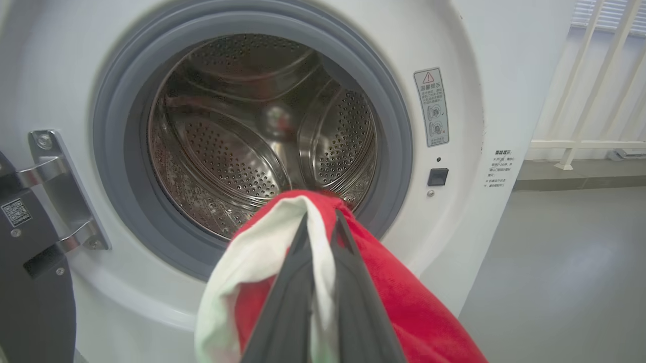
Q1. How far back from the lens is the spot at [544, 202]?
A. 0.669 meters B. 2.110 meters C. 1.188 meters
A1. C. 1.188 meters

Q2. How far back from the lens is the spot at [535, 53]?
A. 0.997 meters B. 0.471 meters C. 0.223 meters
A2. C. 0.223 meters

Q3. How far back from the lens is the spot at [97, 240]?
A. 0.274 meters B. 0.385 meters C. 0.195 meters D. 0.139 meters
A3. A. 0.274 meters

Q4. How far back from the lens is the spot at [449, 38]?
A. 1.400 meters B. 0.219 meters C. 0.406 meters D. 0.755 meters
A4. B. 0.219 meters

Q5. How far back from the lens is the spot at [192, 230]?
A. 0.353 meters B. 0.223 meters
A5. A. 0.353 meters

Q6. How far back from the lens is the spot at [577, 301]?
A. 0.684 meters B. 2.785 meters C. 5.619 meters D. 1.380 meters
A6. A. 0.684 meters

